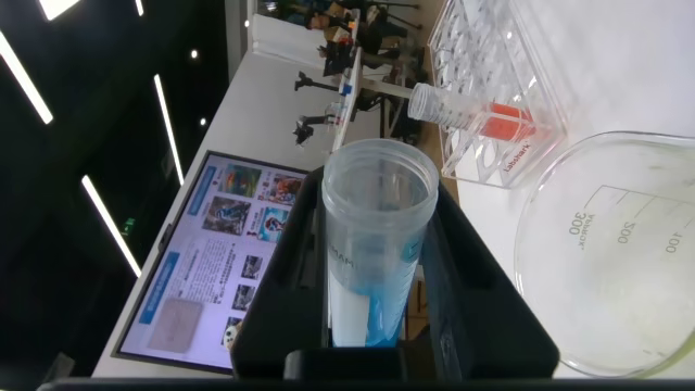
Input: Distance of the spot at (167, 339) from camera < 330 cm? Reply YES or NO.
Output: YES
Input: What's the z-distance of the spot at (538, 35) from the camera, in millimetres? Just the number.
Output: 350
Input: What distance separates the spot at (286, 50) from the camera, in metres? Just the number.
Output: 4.788
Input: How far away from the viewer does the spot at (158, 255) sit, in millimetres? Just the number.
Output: 2830
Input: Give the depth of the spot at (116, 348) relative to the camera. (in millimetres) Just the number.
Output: 2411
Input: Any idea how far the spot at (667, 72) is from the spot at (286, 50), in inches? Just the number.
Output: 198.6
